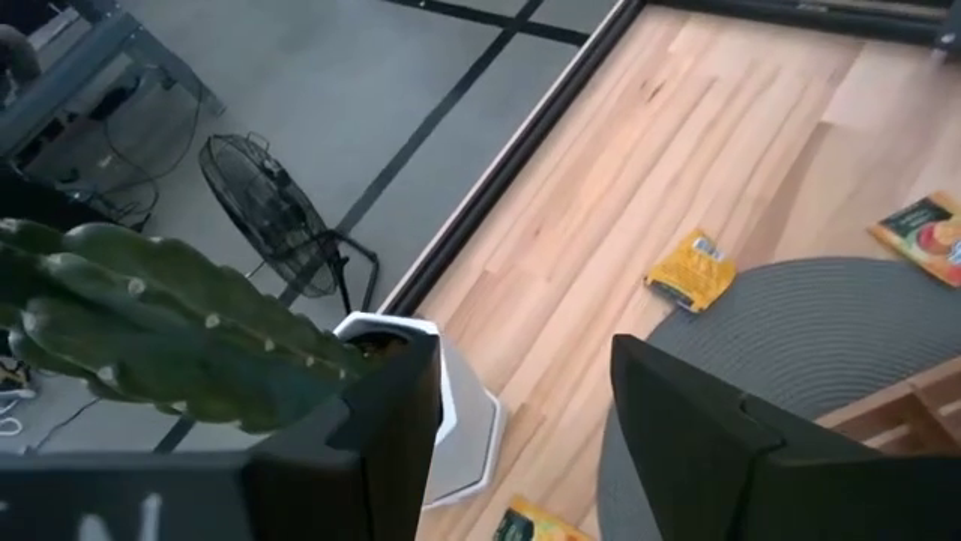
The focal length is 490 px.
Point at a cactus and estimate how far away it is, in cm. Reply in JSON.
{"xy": [135, 317], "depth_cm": 16.2}
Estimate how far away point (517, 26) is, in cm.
202.9
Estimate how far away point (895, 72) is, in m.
0.474
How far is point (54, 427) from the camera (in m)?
1.802
